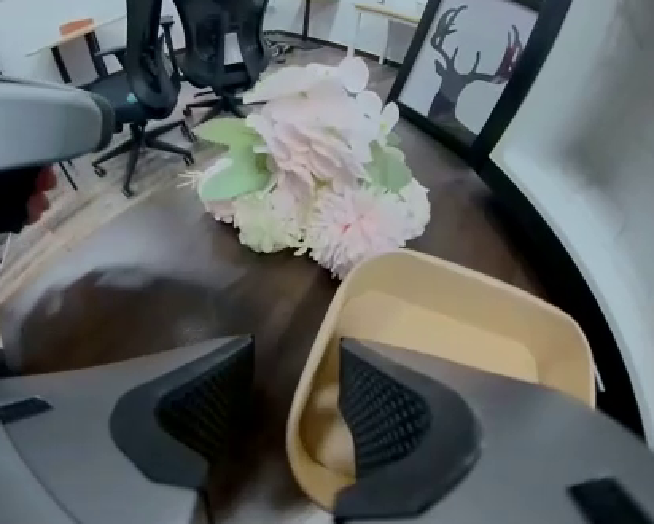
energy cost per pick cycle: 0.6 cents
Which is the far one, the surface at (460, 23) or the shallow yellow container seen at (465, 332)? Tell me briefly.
The surface at (460, 23) is the farther one.
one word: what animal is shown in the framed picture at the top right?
Deer
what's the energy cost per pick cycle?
0.6 cents
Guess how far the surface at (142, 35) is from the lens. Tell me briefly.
About 52.8 cm.
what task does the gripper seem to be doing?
It seems to be picking up or moving the tan plastic bin on the table.
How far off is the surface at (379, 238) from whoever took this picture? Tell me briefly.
Looks like 12.9 cm.
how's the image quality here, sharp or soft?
A bit soft and blurry
